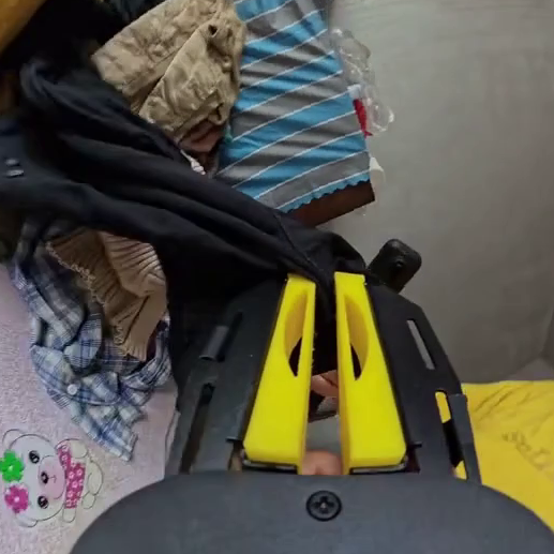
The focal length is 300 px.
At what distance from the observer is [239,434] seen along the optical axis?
0.07m

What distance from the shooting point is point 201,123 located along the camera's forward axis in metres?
0.66

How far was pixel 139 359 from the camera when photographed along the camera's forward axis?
40.5cm

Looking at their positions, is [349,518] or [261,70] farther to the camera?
[261,70]

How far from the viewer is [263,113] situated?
0.76 m

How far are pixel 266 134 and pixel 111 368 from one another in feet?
2.26

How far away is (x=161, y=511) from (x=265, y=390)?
3.9 cm

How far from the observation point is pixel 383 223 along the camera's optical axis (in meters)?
1.33

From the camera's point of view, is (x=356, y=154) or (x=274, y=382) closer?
(x=274, y=382)

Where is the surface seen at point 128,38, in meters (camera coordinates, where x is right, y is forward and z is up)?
(-0.305, 0.442, 0.457)

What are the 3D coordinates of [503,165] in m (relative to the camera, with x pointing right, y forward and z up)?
(1.104, 1.162, 0.565)

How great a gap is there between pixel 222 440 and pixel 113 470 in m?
0.38

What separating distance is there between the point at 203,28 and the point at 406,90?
2.927 feet

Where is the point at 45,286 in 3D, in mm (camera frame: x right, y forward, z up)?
(-294, 322, -11)

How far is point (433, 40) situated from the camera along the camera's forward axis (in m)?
0.93

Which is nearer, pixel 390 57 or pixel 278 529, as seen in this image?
pixel 278 529

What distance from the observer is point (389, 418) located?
2.63 inches

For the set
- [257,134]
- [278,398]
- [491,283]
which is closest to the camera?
[278,398]

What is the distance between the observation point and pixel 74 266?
33.8 cm

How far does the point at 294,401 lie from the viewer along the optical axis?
7.4 cm

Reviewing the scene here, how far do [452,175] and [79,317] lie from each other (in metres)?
1.47

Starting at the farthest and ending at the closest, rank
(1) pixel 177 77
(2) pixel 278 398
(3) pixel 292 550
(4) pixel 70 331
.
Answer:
(1) pixel 177 77 > (4) pixel 70 331 > (2) pixel 278 398 > (3) pixel 292 550

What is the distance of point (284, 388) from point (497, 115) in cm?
162.4
